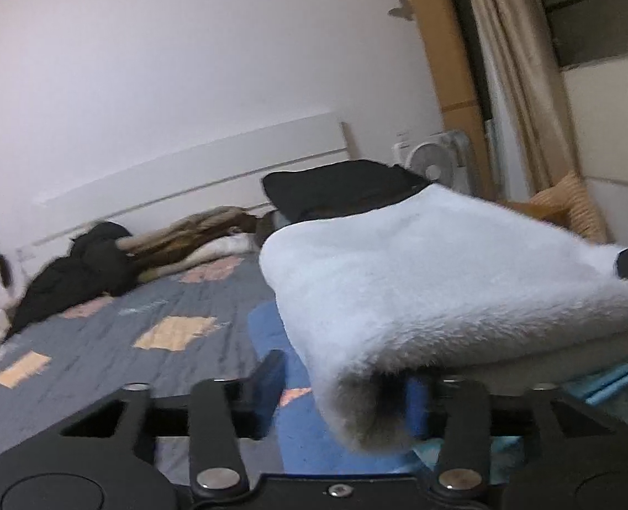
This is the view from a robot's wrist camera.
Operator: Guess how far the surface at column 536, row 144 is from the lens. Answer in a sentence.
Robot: In camera coordinates, the surface at column 536, row 144 has a depth of 125 cm.
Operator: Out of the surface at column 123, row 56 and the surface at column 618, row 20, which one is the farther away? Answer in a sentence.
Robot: Out of the surface at column 123, row 56 and the surface at column 618, row 20, the one further from the camera is the surface at column 123, row 56.
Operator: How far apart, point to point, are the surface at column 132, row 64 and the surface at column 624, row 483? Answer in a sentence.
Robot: The distance from the surface at column 132, row 64 to the surface at column 624, row 483 is 221 cm.
